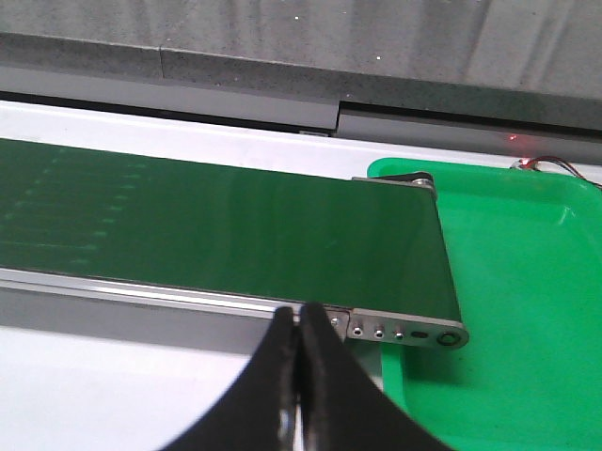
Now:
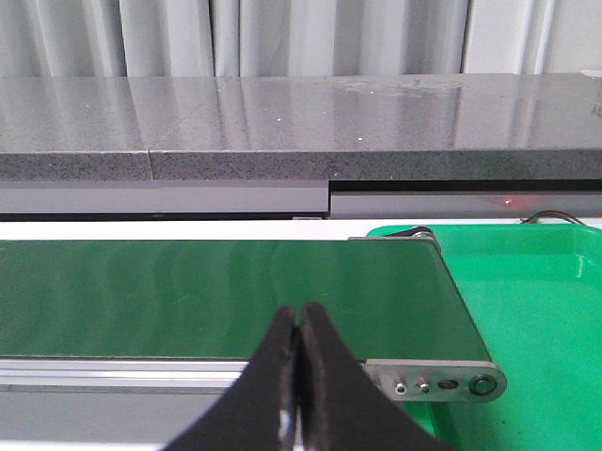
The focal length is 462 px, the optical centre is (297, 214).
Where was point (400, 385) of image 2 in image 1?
[379, 332]
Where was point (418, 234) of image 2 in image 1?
[418, 180]
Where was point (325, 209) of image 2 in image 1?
[333, 126]
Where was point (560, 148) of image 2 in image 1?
[576, 96]
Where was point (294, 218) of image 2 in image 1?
[301, 132]
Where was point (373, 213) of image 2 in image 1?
[380, 136]
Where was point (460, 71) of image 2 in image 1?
out of view
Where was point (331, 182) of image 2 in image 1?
[342, 102]
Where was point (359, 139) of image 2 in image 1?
[377, 58]
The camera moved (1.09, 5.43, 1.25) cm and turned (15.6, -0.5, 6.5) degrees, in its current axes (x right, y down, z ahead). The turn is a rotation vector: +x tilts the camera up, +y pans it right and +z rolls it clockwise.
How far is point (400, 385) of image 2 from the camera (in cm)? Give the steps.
Match in image 1: (379, 332)
Lens distortion: small
Corrected for the turn = (379, 332) rotated by (-15.6, 0.5, -6.5) degrees = (415, 468)
Disparity in y = 468 − 385 = 83 px
Pixels from centre = 468 − 214 = 254 px
Depth = (focal length × move down − pixels from centre × move ahead) / disparity = (462 × 5.43 − 254 × 1.25) / 83 = (2508.66 − 317.5) / 83 = 2191.16 / 83 = 26.4 cm
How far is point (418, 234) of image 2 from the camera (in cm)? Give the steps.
Match in image 1: (418, 180)
Lens distortion: small
Corrected for the turn = (418, 180) rotated by (-15.6, 0.5, -6.5) degrees = (426, 293)
Disparity in y = 293 − 234 = 59 px
Pixels from centre = 293 − 214 = 79 px
Depth = (focal length × move down − pixels from centre × move ahead) / disparity = (462 × 5.43 − 79 × 1.25) / 59 = (2508.66 − 98.75) / 59 = 2409.91 / 59 = 40.8 cm
